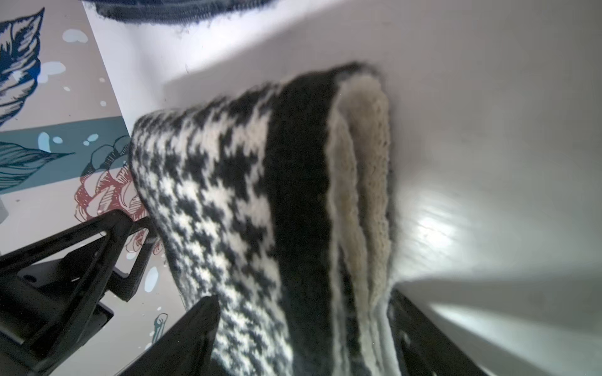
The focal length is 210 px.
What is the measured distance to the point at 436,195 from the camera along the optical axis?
0.068 metres

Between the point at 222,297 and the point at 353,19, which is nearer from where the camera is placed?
the point at 353,19

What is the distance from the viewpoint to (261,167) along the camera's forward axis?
6.9cm

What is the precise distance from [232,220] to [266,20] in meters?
0.080

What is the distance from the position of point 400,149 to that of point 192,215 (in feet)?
0.355

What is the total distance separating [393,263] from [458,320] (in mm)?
27

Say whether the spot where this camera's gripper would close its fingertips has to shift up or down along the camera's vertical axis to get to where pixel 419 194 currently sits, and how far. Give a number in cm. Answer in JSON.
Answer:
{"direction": "up", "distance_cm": 4.8}

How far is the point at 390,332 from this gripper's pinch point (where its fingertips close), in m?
0.045

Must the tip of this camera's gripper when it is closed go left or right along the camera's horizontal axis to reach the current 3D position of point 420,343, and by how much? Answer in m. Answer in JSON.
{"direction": "right", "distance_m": 0.038}

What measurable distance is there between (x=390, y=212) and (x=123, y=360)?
790mm

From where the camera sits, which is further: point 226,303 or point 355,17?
point 226,303

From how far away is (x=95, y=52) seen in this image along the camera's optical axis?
0.327 metres

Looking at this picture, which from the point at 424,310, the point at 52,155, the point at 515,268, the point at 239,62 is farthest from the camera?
the point at 52,155

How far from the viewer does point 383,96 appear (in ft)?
0.216

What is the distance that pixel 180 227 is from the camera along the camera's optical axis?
13.7 centimetres

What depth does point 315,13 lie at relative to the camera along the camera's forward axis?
0.074m

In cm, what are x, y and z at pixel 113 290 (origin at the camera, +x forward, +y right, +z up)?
(19.0, -17.0, -8.8)

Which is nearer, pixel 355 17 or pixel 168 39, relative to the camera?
pixel 355 17

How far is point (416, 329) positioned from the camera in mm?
71

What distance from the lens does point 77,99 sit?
13.08 inches

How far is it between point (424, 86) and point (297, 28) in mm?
51

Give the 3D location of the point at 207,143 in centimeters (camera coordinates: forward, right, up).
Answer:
(9.0, -4.0, 1.7)

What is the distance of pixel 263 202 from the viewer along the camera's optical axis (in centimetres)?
7.3

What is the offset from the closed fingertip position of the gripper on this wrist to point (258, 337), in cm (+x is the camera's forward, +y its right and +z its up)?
(1.3, -2.3, -2.2)

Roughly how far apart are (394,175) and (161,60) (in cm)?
19.0

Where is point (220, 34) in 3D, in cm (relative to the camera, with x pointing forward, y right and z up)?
(11.0, -4.2, 7.4)

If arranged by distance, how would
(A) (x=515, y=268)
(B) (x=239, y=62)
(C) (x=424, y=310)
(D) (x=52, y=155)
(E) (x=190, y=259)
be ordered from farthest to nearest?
(D) (x=52, y=155) → (E) (x=190, y=259) → (B) (x=239, y=62) → (C) (x=424, y=310) → (A) (x=515, y=268)
